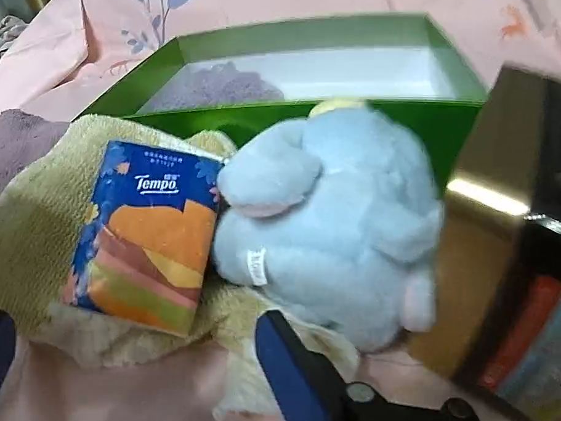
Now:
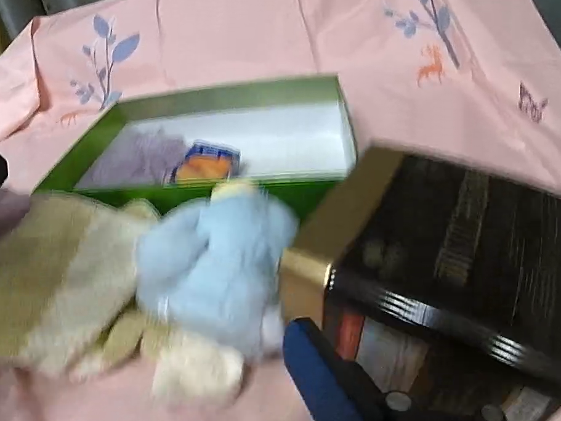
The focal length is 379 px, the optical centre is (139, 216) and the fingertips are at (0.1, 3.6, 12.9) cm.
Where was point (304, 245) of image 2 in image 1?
[479, 171]
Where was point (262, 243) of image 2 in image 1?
[395, 171]
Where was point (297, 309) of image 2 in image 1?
[468, 265]
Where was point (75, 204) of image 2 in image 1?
[126, 132]
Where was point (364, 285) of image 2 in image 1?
out of view
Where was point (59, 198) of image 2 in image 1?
[105, 124]
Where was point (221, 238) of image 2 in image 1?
[341, 161]
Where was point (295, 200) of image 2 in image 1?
[418, 126]
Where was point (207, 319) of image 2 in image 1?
[329, 277]
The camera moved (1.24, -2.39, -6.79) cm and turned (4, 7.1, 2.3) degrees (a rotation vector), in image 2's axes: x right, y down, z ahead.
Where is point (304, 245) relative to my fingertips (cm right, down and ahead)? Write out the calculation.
Same point in image 1: (479, 171)
Lens distortion: too large to triangulate
Depth by eye ≈ 15.2 cm
Right of the camera ≈ 7.1 cm
Down from the camera ≈ 1.3 cm
Offset = (right, down, depth) - fingertips = (7.1, 1.3, 15.2) - (0.1, 3.6, 12.9) = (7.0, -2.3, 2.3) cm
Would closing now pinch that exact spot? no
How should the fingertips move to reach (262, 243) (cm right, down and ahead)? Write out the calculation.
Same point in image 1: (395, 171)
Lens distortion: too large to triangulate
Depth by eye ≈ 19.0 cm
Right of the camera ≈ 6.4 cm
Down from the camera ≈ 1.4 cm
Offset = (right, down, depth) - fingertips = (6.4, 1.4, 19.0) - (0.1, 3.6, 12.9) = (6.3, -2.2, 6.1) cm
Would closing now pinch that exact spot? no
